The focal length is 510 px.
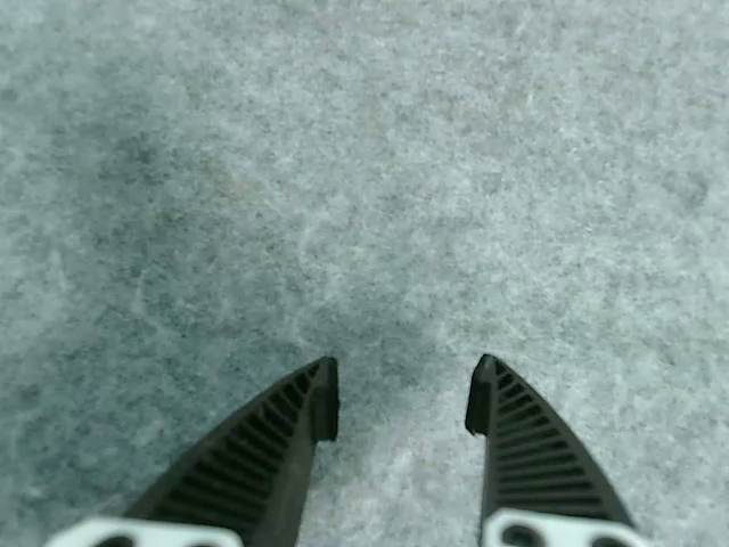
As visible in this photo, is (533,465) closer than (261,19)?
Yes

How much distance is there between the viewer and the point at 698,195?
0.183 meters

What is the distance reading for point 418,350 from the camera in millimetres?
148

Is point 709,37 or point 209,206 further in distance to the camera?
point 709,37

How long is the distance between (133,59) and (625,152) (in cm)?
17.3

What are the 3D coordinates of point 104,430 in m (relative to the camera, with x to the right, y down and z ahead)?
(-0.069, 0.039, 0.130)

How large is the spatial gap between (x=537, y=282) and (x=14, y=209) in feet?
0.517

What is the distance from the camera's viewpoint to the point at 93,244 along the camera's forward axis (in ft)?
0.486

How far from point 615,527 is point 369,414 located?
7.5 centimetres

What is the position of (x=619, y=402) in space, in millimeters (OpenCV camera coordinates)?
(71, 38, 152)

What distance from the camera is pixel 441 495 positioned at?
13.6 centimetres

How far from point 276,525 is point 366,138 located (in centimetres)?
12.5

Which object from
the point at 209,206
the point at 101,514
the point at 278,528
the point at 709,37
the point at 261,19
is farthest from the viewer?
the point at 709,37

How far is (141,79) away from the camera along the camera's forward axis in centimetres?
16.9

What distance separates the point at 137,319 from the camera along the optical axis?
0.142m

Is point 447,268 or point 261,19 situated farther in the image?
point 261,19

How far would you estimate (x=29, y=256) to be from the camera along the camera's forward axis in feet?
0.475

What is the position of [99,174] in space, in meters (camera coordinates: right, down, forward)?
(-0.084, -0.030, 0.156)

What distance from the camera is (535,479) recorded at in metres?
0.087

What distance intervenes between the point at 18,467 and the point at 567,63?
0.217 metres

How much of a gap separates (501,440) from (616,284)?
9.2 centimetres

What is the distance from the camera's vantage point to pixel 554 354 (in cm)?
15.4

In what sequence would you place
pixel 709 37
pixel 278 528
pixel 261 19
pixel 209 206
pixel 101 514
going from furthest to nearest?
pixel 709 37 > pixel 261 19 > pixel 209 206 > pixel 101 514 > pixel 278 528
